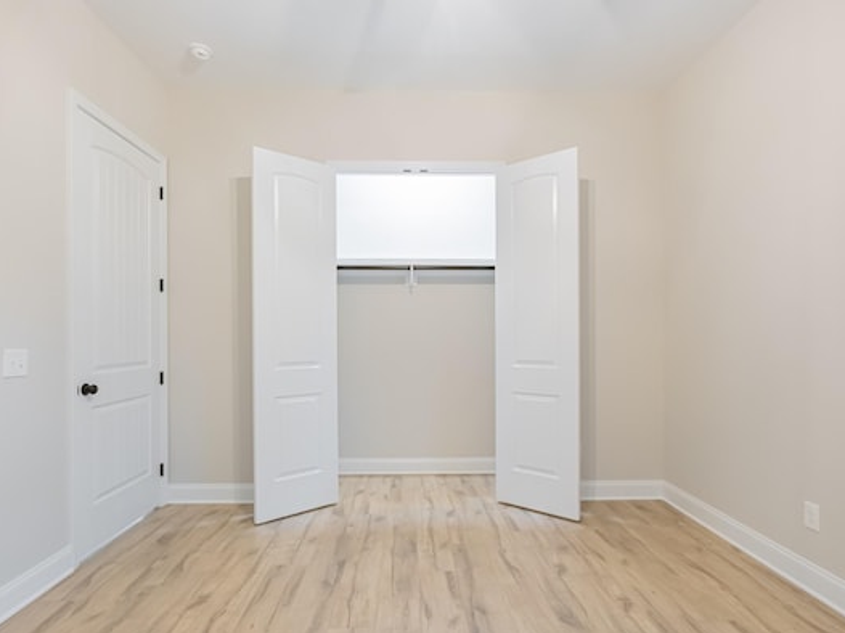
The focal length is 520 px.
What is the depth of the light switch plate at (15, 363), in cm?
220.3
